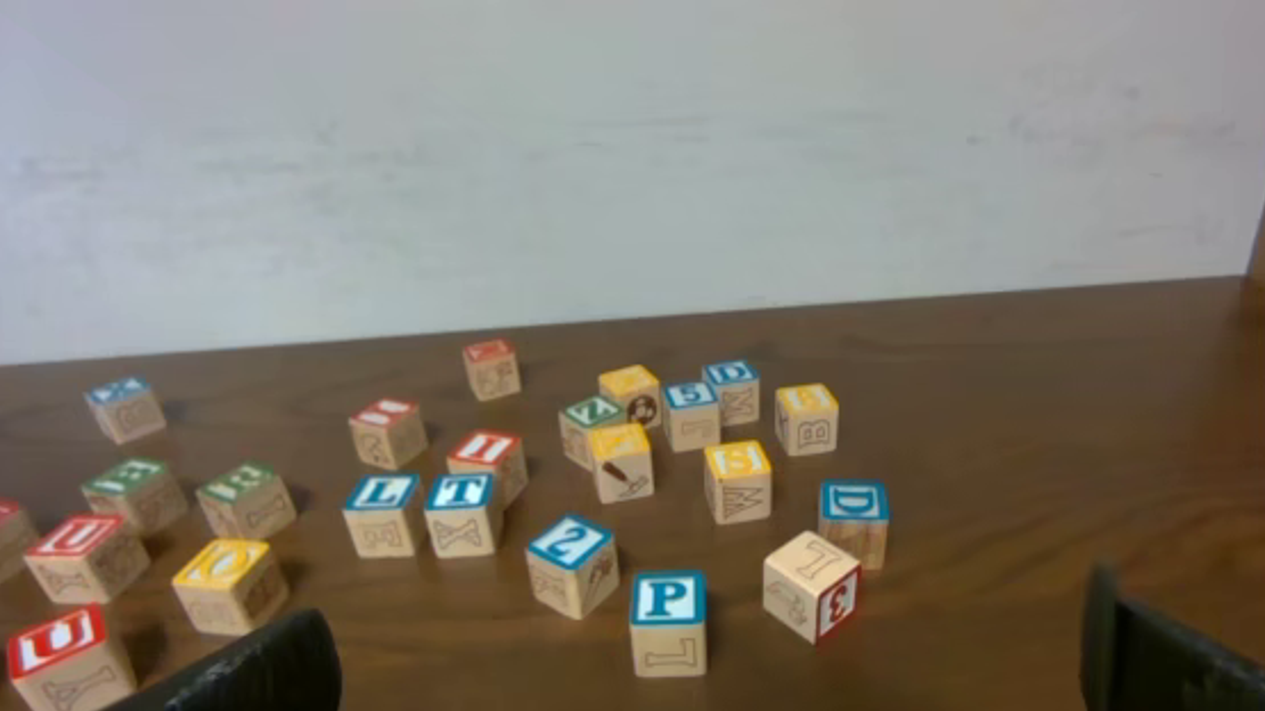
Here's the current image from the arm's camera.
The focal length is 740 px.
<question>Is the pale wooden cube near x=570, y=554's width under 3 centimeters? Write 1 for yes and 0 for no.</question>
<answer>0</answer>
<question>distance the red-faced cube near x=90, y=559 and the pale wooden cube near x=570, y=554
[cm] Digits only.</question>
<answer>22.5</answer>
<question>What's the depth to the red-faced cube near x=90, y=559? [cm] Digits only.</question>
<answer>33.8</answer>
